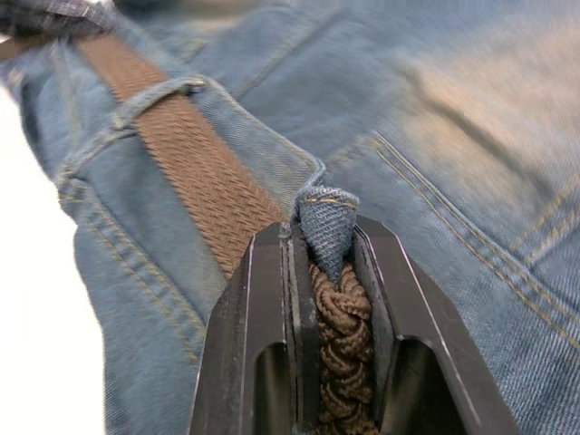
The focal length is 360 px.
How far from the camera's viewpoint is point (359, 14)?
0.215 m

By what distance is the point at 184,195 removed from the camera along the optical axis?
121mm

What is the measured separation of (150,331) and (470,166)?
5.45 inches

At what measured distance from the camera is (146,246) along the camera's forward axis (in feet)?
0.445

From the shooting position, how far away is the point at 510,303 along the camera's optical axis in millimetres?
112

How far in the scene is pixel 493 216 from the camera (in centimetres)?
13.1

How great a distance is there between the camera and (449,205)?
5.43 inches

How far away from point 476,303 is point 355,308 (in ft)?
0.229

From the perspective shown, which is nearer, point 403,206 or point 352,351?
point 352,351

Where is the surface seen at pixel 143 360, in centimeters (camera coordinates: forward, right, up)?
(11.4, -4.7, -4.8)

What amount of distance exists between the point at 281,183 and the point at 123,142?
0.074 m

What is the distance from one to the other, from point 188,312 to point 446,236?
95 mm

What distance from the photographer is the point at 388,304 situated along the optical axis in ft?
0.200

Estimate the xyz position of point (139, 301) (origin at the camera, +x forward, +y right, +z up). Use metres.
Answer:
(0.125, -0.053, -0.032)

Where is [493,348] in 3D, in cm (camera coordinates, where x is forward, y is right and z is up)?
(10.6, 6.2, -4.1)

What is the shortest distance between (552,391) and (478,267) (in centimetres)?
4.0

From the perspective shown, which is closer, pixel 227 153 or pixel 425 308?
pixel 425 308

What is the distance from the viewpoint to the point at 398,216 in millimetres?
139

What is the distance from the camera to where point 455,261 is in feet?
0.406

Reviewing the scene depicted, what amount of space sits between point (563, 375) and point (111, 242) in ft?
0.510

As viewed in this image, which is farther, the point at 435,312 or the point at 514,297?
the point at 514,297
